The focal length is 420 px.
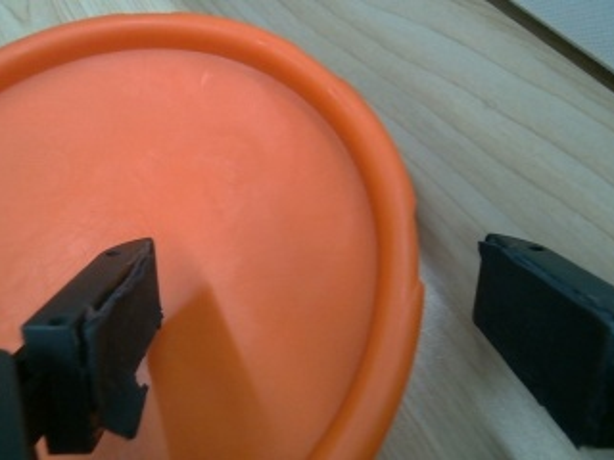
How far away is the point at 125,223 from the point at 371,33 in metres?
0.103

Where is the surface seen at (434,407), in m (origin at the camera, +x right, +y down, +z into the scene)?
(0.029, 0.040, 0.096)

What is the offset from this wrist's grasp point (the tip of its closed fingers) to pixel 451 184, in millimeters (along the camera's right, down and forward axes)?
(38, -19, 6)

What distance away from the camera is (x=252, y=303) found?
90 millimetres

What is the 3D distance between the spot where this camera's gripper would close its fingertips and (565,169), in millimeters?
74

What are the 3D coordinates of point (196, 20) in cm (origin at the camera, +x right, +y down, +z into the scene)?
(-3.1, -5.9, 11.5)

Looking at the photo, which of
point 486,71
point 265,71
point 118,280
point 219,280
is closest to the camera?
point 118,280

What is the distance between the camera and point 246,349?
8.6 cm

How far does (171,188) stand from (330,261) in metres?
0.043

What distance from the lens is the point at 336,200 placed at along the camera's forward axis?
0.318 ft

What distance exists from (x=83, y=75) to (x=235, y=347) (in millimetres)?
94

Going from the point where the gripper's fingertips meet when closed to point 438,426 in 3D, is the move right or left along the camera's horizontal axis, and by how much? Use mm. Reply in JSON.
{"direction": "right", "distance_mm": 27}

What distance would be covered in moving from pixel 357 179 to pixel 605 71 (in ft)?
0.309

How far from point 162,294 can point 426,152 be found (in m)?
0.083

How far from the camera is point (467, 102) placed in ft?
0.426

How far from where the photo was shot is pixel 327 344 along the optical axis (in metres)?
0.085

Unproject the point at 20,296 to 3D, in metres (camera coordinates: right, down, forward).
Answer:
(-0.065, 0.015, 0.091)

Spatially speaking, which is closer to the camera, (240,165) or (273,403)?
(273,403)

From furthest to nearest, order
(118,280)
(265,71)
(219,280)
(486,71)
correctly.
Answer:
(486,71) → (265,71) → (219,280) → (118,280)

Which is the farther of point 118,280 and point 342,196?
point 342,196

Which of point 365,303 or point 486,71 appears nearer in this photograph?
point 365,303

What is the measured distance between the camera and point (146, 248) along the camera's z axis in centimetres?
8.3

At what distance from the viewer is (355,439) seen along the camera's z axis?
0.071 m

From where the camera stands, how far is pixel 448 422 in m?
0.095

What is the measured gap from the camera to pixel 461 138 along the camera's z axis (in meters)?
0.125

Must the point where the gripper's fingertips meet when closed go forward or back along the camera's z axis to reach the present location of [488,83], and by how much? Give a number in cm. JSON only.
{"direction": "forward", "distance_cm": 2.0}

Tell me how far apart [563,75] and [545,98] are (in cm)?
1.1
